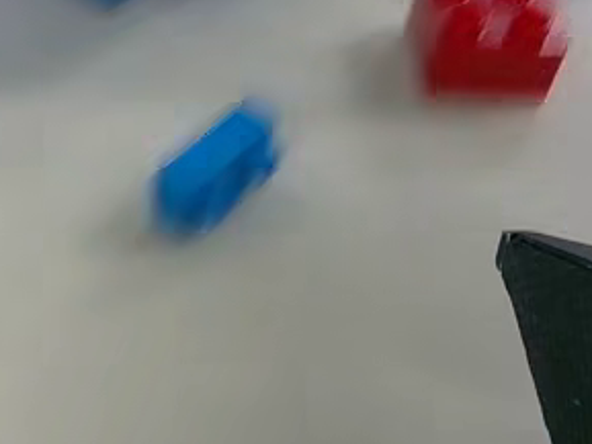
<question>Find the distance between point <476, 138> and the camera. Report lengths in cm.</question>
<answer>20.7 centimeters</answer>
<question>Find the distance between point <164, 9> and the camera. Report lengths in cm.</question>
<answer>23.3 centimeters</answer>
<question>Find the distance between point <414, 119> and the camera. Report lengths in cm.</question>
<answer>21.0 centimeters</answer>
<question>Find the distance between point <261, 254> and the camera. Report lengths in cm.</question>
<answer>17.6 centimeters</answer>
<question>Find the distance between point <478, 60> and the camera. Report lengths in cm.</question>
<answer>21.1 centimeters</answer>
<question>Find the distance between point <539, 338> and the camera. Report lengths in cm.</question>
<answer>10.0 centimeters</answer>
